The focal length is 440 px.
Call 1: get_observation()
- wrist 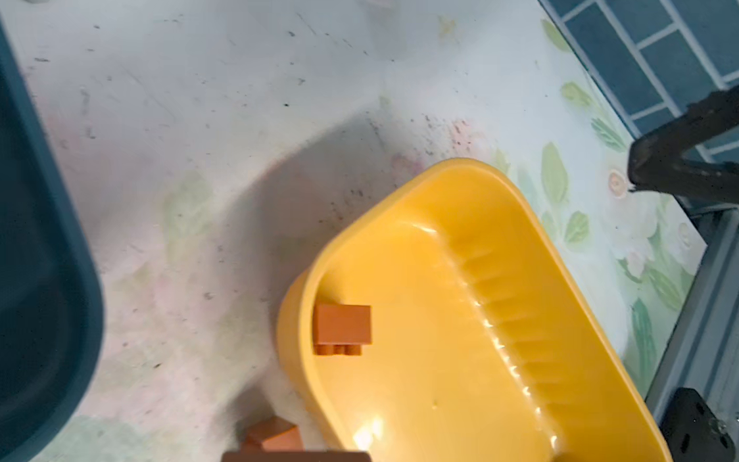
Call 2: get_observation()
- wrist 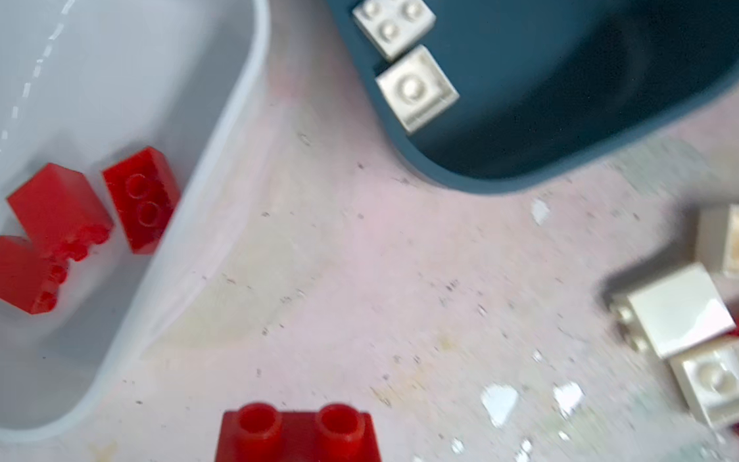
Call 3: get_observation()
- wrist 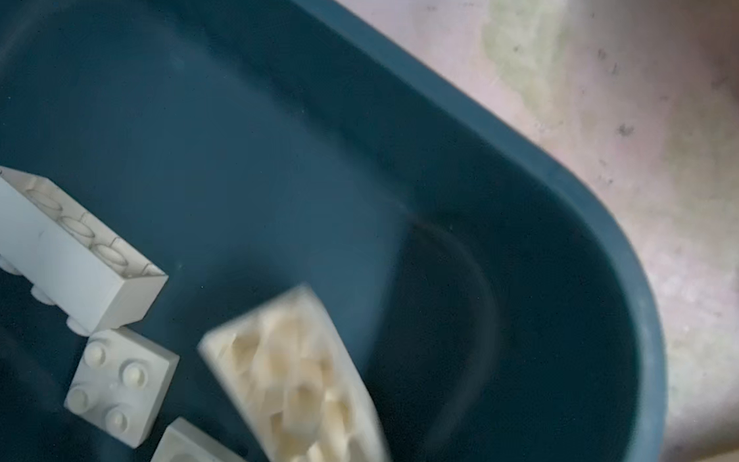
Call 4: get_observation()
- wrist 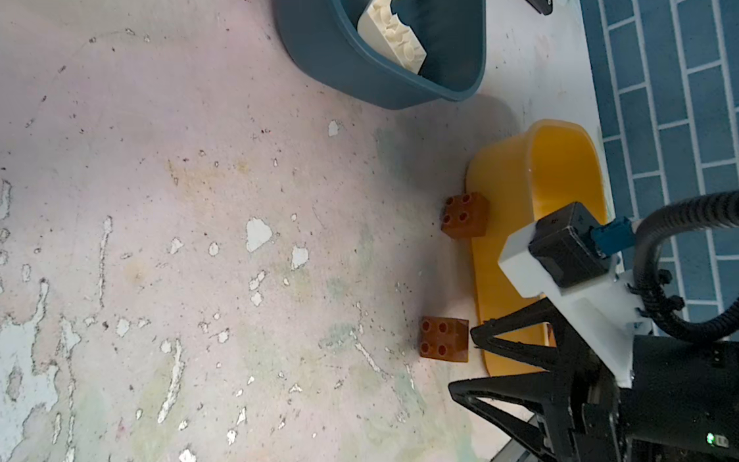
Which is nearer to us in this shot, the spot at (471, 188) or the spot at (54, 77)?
spot at (54, 77)

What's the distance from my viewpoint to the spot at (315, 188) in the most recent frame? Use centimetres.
31.0

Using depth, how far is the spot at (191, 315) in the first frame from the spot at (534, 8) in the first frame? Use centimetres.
40.8

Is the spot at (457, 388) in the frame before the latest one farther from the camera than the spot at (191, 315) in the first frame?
Nope.

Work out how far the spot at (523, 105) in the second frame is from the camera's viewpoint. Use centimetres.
26.2

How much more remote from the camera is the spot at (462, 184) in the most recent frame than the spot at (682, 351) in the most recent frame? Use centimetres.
18.8

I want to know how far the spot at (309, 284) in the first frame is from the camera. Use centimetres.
18.9

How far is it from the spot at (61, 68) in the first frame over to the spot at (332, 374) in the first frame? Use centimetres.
21.5

